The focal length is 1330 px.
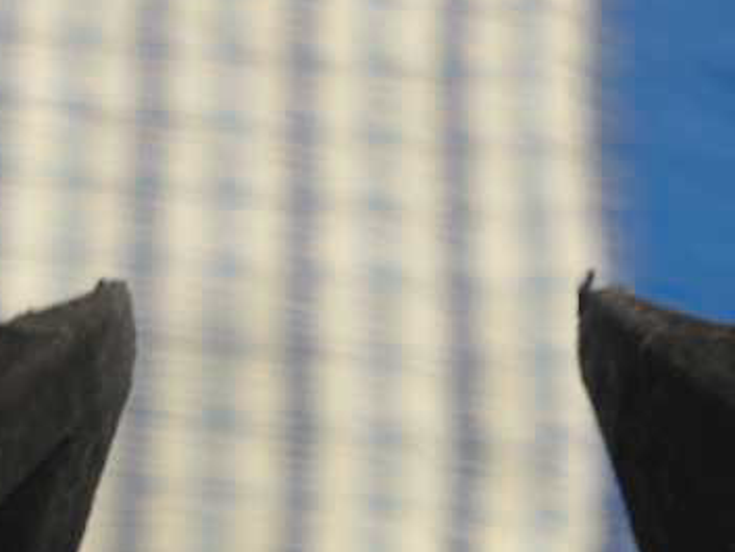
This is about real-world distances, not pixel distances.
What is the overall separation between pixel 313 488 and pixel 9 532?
0.094 meters

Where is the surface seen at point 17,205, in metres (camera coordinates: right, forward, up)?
(-0.059, 0.223, 0.012)

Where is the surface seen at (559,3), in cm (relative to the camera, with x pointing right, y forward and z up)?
(3.4, 23.9, 4.9)

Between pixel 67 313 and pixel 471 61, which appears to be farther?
pixel 471 61

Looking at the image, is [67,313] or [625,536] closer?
[67,313]

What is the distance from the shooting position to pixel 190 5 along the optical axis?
233mm

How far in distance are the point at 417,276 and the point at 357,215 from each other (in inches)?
0.58

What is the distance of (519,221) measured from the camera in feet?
0.754

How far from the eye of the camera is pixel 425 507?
21.8cm

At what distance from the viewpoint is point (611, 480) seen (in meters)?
0.222

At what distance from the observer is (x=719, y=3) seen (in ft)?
0.796

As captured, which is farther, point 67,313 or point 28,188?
point 28,188

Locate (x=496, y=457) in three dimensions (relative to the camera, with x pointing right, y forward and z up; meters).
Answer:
(0.021, 0.221, -0.030)

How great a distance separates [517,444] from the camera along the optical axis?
221 mm

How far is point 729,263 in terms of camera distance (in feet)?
0.761

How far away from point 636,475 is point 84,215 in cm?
11.4

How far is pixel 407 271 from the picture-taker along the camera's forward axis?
0.742 ft

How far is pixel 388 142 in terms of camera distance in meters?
0.231

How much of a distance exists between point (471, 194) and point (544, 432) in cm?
4.2

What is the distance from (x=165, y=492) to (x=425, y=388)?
46mm

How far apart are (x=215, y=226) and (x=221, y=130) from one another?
0.017 metres
